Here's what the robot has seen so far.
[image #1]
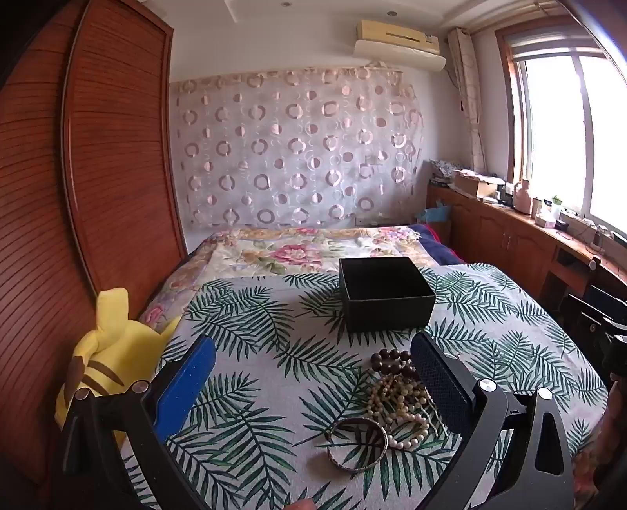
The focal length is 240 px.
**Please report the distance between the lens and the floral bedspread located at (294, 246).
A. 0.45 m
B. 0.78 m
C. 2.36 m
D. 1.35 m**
D

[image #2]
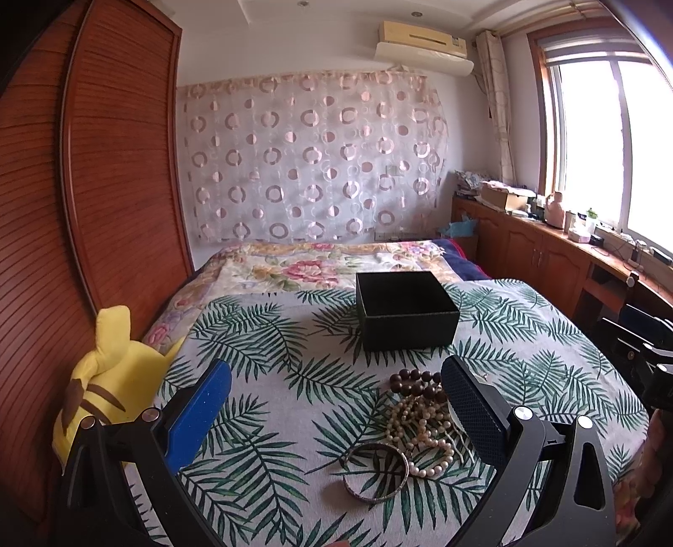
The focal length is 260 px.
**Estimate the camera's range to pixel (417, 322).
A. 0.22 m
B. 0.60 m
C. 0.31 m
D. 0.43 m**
C

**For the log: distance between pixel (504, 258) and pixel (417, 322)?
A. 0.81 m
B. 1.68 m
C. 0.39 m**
B

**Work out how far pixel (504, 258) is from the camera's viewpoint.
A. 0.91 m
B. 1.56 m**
B

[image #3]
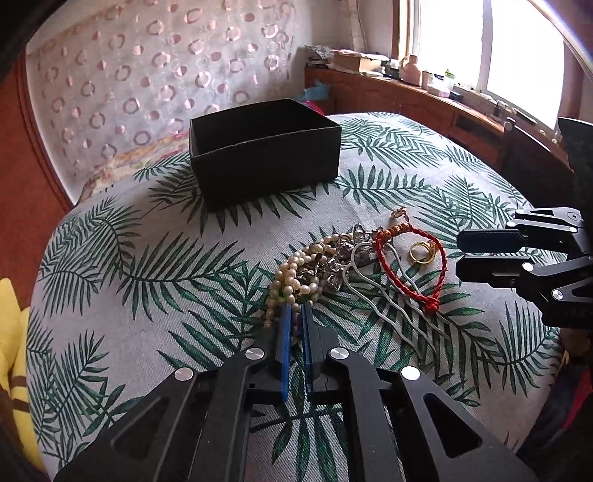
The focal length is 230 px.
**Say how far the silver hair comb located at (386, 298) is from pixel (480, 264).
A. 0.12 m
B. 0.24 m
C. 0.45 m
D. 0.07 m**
D

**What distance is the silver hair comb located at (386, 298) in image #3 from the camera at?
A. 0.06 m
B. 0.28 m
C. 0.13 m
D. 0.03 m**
C

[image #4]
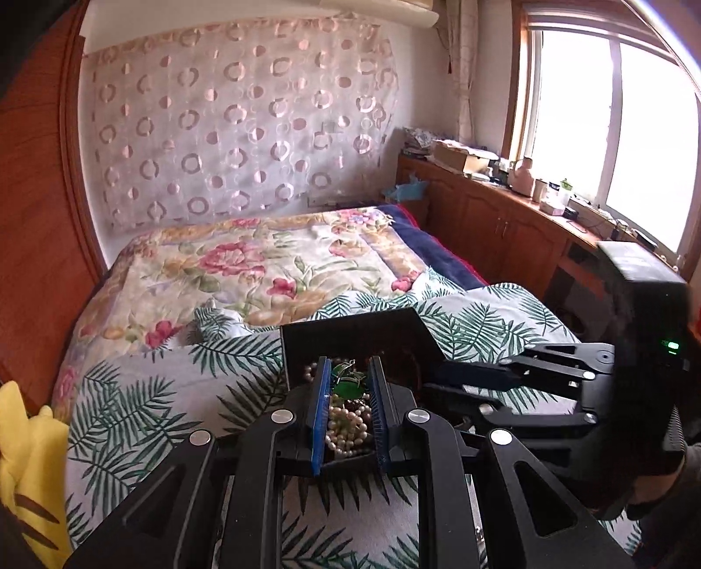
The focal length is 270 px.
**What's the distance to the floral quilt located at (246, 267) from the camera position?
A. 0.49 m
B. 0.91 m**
B

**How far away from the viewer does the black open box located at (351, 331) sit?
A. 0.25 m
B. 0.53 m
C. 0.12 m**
A

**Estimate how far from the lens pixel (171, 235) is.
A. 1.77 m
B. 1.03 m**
B

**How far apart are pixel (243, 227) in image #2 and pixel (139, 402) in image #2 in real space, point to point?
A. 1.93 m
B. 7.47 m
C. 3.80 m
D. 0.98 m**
A

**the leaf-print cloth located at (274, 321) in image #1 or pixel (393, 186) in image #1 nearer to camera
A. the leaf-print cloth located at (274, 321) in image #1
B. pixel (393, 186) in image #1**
A

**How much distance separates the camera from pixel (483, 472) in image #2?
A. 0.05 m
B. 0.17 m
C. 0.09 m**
B

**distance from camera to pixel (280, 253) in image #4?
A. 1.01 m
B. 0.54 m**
A

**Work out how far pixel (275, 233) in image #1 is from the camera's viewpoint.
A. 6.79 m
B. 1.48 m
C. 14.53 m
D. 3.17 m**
B

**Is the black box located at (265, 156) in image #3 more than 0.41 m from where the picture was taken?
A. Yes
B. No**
B

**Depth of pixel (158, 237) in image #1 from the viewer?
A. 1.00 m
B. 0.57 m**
A

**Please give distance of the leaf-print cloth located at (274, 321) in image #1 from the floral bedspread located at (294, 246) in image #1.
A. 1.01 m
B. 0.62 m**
A

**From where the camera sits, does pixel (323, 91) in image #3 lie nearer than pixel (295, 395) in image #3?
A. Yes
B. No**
B

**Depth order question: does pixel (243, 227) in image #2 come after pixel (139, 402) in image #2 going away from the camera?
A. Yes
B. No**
A

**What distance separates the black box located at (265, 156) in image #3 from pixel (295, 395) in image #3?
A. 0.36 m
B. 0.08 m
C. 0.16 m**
C

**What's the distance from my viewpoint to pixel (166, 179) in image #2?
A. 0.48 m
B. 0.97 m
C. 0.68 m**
B

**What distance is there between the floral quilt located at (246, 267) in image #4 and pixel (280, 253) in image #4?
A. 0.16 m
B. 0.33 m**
A

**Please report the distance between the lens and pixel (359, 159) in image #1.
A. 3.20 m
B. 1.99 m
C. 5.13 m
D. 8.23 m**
B

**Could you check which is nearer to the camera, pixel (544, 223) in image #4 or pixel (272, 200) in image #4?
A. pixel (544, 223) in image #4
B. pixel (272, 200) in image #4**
A

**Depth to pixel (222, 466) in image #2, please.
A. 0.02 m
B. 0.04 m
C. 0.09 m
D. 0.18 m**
D

